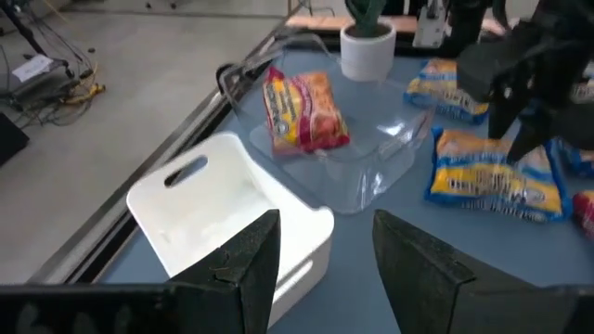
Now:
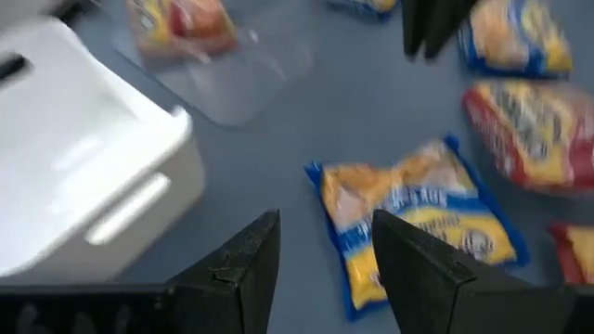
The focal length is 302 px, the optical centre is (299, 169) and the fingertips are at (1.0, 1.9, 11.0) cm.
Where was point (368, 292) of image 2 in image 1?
out of view
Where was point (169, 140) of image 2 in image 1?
[322, 235]
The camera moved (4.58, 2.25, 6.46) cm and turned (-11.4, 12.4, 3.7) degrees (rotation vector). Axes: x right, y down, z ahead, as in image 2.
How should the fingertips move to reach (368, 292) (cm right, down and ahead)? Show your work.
Match in image 1: out of view, so can't triangulate
Estimated depth ≈ 19.8 cm
Right of the camera = (x - centre x) * depth / focal length = (368 - 299) * 19.8 / 302 = 4.5 cm
Down from the camera = (y - centre y) * depth / focal length = (292 - 169) * 19.8 / 302 = 8.1 cm
Offset = (right, down, depth) - fingertips = (4.5, 8.1, 19.8) - (1.0, 1.9, 11.0) = (3.5, 6.2, 8.8) cm
Between the fingers? no
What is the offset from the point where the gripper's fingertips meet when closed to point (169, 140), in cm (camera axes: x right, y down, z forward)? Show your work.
Match in image 1: (322, 235)
Lens distortion: small
Corrected for the turn = (322, 235) rotated by (11.4, -12.4, -3.7) degrees = (259, 174)
Disparity in x = 259 - 169 = 90 px
Pixels from centre = 259 - 299 = -40 px
Depth = (focal length * move right - pixels from centre * move ahead) / disparity = (302 * 4.58 - (-40) * 6.46) / 90 = (1383.16 - (-258.4)) / 90 = 1641.56 / 90 = 18.2 cm
Right of the camera = (x - centre x) * depth / focal length = (169 - 299) * 18.2 / 302 = -7.8 cm
Down from the camera = (y - centre y) * depth / focal length = (140 - 169) * 18.2 / 302 = -1.7 cm
Offset = (right, down, depth) - fingertips = (-7.8, -1.7, 18.2) - (1.0, 1.9, 11.0) = (-8.8, -3.6, 7.2) cm
Between the fingers? no
